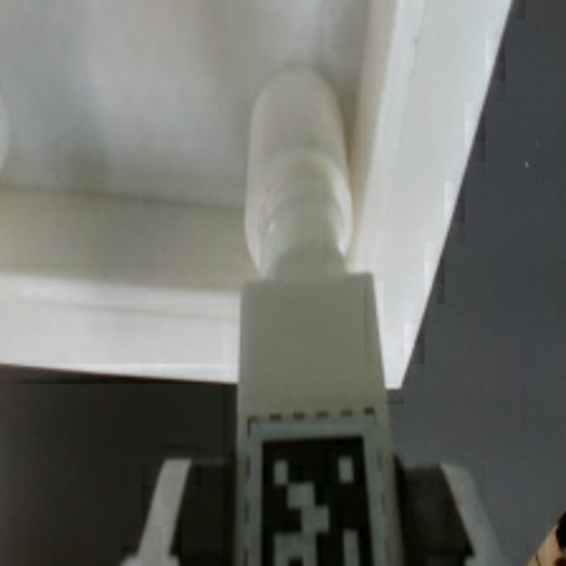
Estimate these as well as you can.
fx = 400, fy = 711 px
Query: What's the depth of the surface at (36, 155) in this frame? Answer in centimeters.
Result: 13.9 cm
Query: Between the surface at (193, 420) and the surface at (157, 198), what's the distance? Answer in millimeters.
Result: 90 mm
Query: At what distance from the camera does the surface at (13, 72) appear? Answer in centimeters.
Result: 12.7 cm
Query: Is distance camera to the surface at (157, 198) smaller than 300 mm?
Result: yes
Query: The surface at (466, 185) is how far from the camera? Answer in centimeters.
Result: 15.3 cm
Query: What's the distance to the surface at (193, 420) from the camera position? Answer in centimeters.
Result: 21.5 cm
